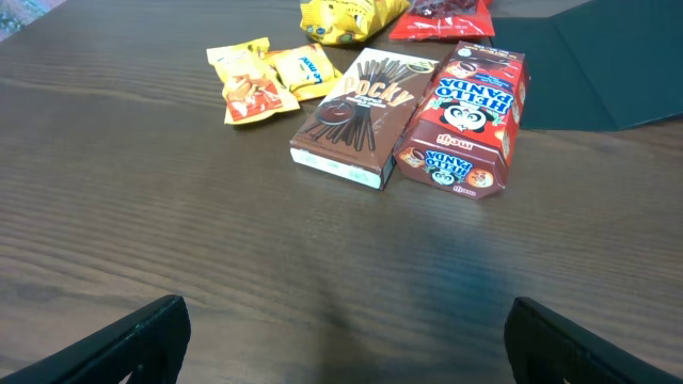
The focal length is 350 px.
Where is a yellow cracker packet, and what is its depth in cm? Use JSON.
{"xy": [339, 21], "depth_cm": 35.6}
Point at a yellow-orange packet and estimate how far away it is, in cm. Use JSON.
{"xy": [306, 70], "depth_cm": 32.5}
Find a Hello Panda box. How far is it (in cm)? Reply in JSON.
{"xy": [454, 149], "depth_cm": 23.5}
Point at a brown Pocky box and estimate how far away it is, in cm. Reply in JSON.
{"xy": [343, 143], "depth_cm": 26.2}
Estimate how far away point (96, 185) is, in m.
0.282
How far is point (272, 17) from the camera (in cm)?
44.8
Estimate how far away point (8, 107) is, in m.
0.351
